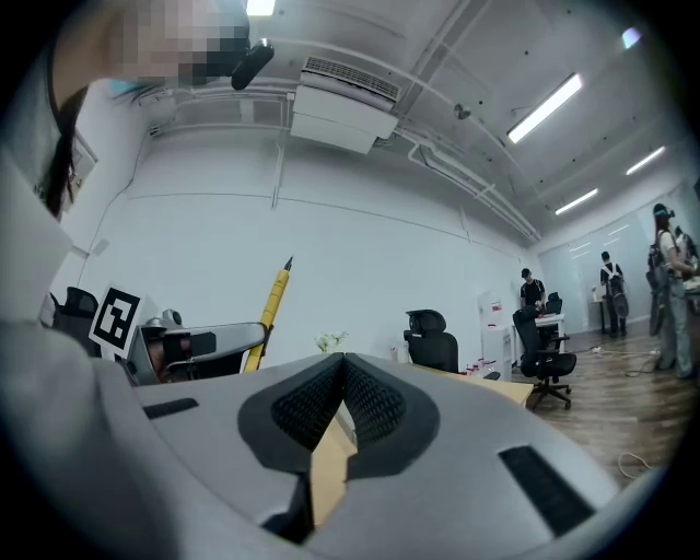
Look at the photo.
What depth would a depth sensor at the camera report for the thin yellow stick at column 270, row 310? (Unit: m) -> 0.18 metres.
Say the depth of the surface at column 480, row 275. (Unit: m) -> 2.02 metres.
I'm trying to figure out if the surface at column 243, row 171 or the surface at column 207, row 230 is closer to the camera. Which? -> The surface at column 207, row 230.
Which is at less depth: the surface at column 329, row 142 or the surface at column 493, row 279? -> The surface at column 329, row 142.
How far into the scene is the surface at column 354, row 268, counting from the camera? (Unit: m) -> 1.36 metres.
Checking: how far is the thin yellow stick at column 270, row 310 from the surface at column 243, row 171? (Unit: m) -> 1.74 metres.
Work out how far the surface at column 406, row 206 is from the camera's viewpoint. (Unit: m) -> 1.83 metres.
